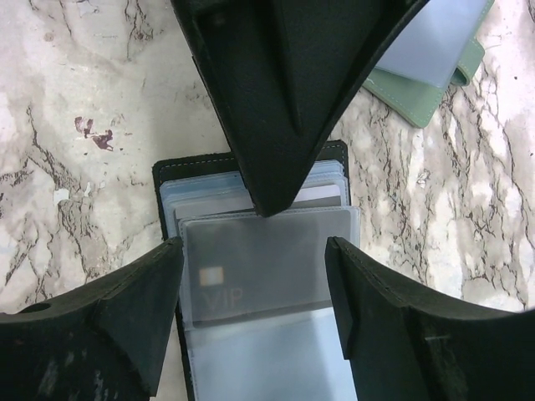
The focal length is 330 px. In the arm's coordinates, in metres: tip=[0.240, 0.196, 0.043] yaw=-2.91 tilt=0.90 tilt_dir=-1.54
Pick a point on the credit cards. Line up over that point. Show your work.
Credit cards: at (259, 276)
Going straight down, the gripper lands at: (250, 242)
Gap right in the picture ≈ 0.004 m
Gap up in the picture ≈ -0.017 m
Picture right, in the arm's axes = (cos(yaw), sin(yaw)) = (cos(-2.91), sin(-2.91)) = (-0.973, -0.230)
Picture up, in the arm's axes = (-sin(yaw), cos(yaw)) = (0.230, -0.973)
Move = gap right × picture right + gap up × picture up = 0.004 × (-0.973, -0.230) + (-0.017) × (0.230, -0.973) = (-0.008, 0.016) m
Target = tip + move = (0.240, 0.196) + (-0.008, 0.016) = (0.232, 0.212) m
Distance to move = √((-0.008)² + 0.016²) = 0.018 m
Lined up to begin with (within 0.02 m)? 0.018 < 0.02, so yes
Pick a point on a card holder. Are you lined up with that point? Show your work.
Card holder: at (165, 180)
Going straight down, the gripper lands at: (250, 242)
Gap right in the picture ≈ -0.042 m
Gap up in the picture ≈ 0.031 m
Picture right, in the arm's axes = (cos(yaw), sin(yaw)) = (cos(-2.91), sin(-2.91)) = (-0.973, -0.230)
Picture up, in the arm's axes = (-sin(yaw), cos(yaw)) = (0.230, -0.973)
Move = gap right × picture right + gap up × picture up = -0.042 × (-0.973, -0.230) + 0.031 × (0.230, -0.973) = (0.048, -0.021) m
Target = tip + move = (0.240, 0.196) + (0.048, -0.021) = (0.288, 0.175) m
Distance to move = √(0.048² + (-0.021)²) = 0.052 m
Lined up (within 0.02 m)? 0.052 ≥ 0.02, so no
